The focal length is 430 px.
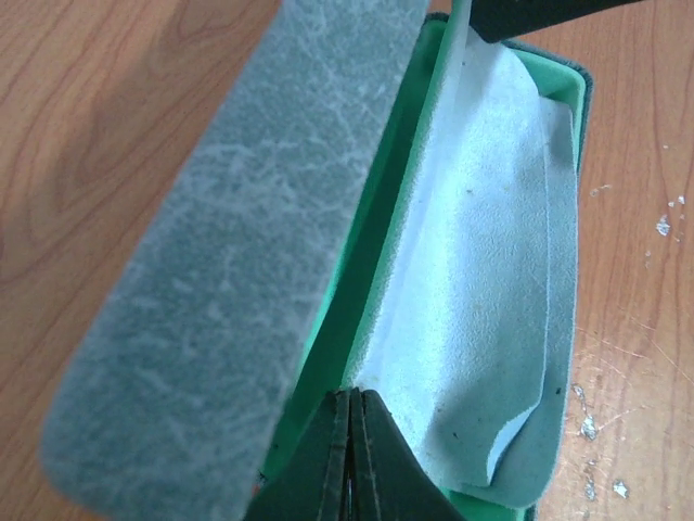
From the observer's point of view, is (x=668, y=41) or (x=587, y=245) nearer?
(x=587, y=245)

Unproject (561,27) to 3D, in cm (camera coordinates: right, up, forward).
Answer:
(9.7, 10.4, 18.6)

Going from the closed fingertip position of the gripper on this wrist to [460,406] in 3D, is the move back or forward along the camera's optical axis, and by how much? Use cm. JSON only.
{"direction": "forward", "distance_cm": 1.9}

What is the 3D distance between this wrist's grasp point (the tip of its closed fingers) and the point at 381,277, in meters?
0.035

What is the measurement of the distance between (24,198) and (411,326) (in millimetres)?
117

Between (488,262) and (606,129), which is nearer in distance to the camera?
(488,262)

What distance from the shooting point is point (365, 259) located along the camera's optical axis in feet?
0.422

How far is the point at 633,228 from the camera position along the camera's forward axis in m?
0.151

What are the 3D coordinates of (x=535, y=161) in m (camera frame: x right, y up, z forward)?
(0.064, 0.034, 0.142)

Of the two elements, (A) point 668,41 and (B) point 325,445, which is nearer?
(B) point 325,445

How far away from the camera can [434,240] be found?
5.04 inches

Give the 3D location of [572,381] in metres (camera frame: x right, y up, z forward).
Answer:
(0.068, -0.036, 0.126)

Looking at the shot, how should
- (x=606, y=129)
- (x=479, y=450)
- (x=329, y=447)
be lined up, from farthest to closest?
1. (x=606, y=129)
2. (x=479, y=450)
3. (x=329, y=447)

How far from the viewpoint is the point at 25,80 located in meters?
0.135

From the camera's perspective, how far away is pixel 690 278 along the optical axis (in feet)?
0.480

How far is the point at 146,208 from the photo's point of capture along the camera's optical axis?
4.92 inches

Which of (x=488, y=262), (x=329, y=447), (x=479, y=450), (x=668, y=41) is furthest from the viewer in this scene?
(x=668, y=41)

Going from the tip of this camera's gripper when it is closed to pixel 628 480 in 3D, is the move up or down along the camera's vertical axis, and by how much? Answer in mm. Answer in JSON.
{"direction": "down", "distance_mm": 26}

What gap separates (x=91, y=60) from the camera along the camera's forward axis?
142mm

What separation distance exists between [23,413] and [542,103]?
0.180m

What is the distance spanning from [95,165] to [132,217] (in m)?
0.022

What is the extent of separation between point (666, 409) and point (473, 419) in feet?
0.214

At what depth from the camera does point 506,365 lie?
0.388 feet

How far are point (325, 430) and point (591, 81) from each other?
0.168m

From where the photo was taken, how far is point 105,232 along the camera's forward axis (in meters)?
0.121

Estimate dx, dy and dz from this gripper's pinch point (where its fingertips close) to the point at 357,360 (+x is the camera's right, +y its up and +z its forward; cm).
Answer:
(0.2, 1.0, 1.1)
